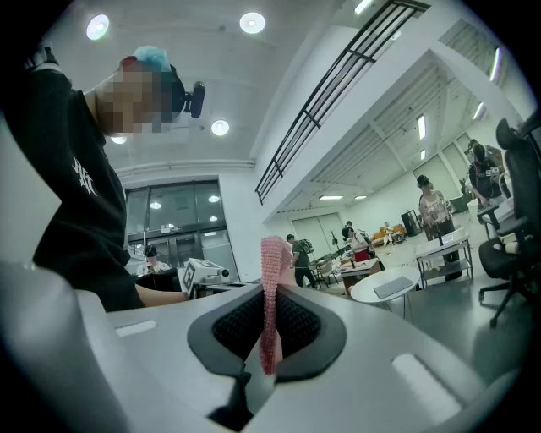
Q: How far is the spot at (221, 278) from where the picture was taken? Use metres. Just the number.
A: 0.26
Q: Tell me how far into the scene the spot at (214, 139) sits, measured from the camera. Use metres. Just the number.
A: 3.84
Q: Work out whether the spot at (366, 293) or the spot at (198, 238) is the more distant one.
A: spot at (198, 238)
